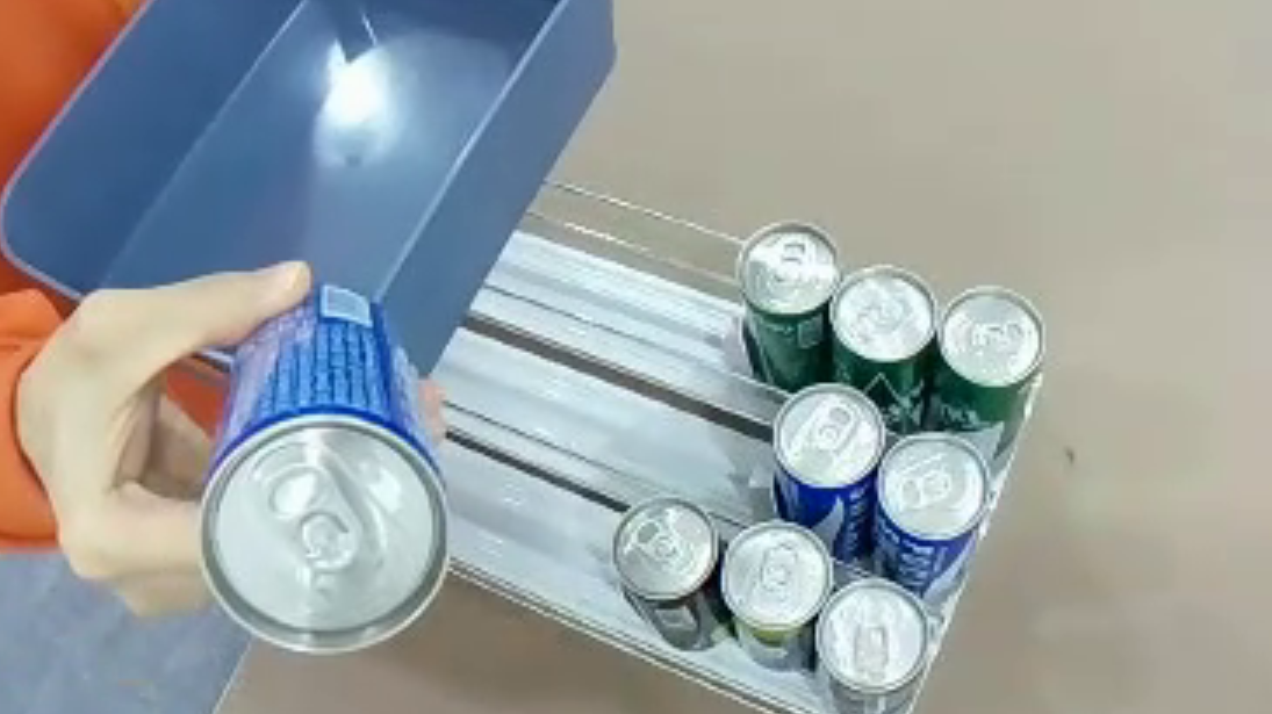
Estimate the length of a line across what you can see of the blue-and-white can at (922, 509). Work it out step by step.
Real span ≈ 4.8 cm
Endpoints: (879, 491), (976, 532)
Apparent span = sqrt((976 - 879)^2 + (532 - 491)^2) = 105 px
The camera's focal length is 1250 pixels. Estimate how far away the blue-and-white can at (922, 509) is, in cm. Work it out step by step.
Distance = focal length * real span / apparent span = 1250 * 4.8 / 105 = 57.1 cm
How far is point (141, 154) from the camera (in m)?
0.590
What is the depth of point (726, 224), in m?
0.780
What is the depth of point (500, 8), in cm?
61.5
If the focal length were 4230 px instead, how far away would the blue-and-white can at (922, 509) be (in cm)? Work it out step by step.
Distance = focal length * real span / apparent span = 4230 * 4.8 / 105 = 193.4 cm
